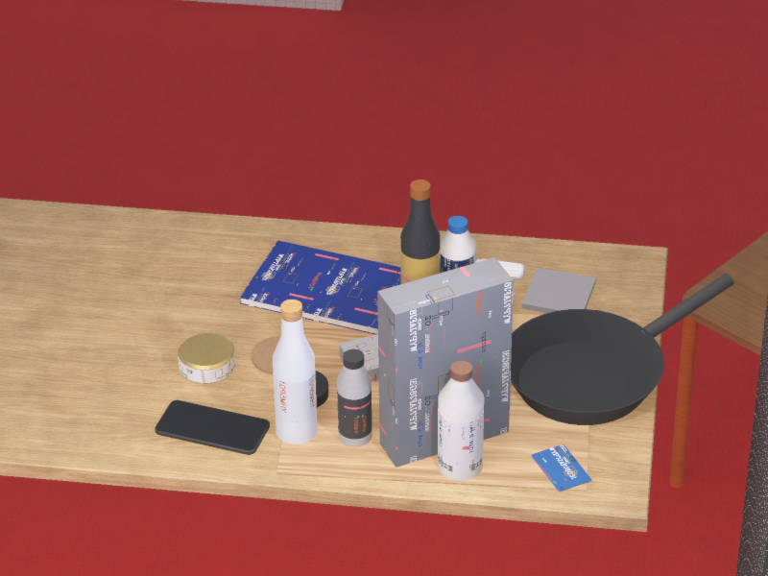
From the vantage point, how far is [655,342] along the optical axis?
3602 mm

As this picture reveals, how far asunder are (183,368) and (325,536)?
1149mm

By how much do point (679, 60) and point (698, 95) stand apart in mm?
163

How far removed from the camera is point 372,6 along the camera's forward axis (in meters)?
6.22

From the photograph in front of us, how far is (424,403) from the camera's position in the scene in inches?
134.06

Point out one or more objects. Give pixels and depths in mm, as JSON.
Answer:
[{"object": "tile", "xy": [558, 291], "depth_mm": 3757}, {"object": "box", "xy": [437, 341], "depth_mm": 3345}]

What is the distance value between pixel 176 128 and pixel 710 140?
1.27 m

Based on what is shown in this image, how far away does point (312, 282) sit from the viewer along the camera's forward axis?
3775mm

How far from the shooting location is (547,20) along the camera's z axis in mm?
6153

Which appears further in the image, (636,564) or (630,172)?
(630,172)

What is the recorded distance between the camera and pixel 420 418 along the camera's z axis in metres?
3.42

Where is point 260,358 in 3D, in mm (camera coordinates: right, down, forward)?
(-186, 106, 3644)

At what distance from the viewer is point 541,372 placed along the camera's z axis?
3.61m

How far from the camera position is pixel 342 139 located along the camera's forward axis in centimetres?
574.1

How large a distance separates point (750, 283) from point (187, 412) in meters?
1.41

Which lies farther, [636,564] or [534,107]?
[534,107]

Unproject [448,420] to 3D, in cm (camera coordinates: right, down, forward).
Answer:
(9.0, 18.5, 337.0)

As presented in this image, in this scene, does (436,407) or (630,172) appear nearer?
(436,407)
